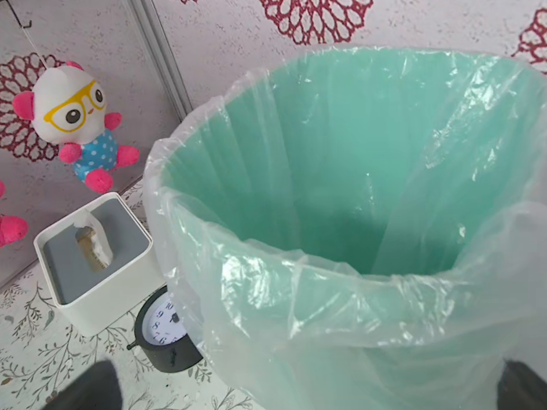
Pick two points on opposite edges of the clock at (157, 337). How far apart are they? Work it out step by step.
Real size ≈ 8.1 cm
Edge pixels: (142, 307), (175, 372)
Size in pixels = √((175 - 142)² + (372 - 307)²) = 73 px
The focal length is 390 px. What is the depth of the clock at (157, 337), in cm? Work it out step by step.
Depth = focal length × real size / size in pixels = 390 × 8.1 / 73 = 43.3 cm
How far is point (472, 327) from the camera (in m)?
0.144
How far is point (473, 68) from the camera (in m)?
0.281
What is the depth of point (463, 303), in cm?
14.1
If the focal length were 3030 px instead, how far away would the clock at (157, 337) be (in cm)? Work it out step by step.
Depth = focal length × real size / size in pixels = 3030 × 8.1 / 73 = 336.2 cm
